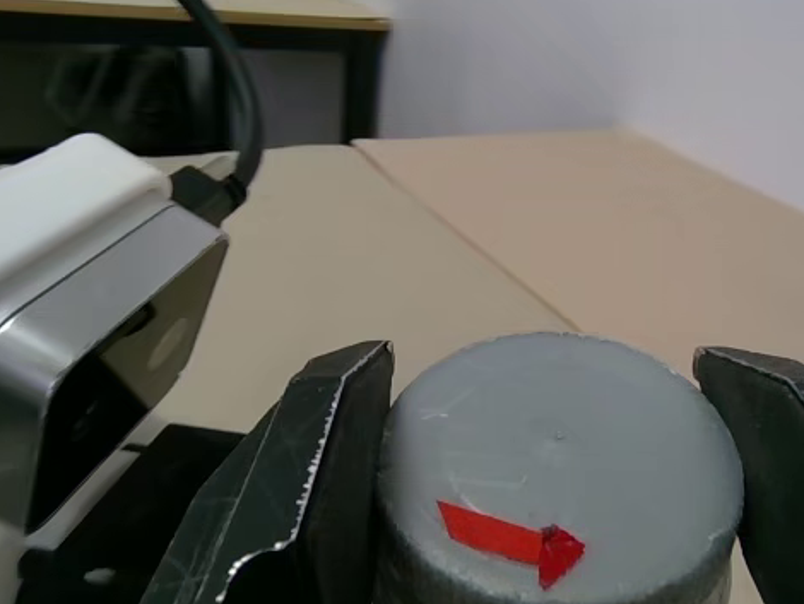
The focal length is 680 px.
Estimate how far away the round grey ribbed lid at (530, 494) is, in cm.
7.9
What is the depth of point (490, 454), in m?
0.081
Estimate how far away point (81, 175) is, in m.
0.103
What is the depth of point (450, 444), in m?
0.082
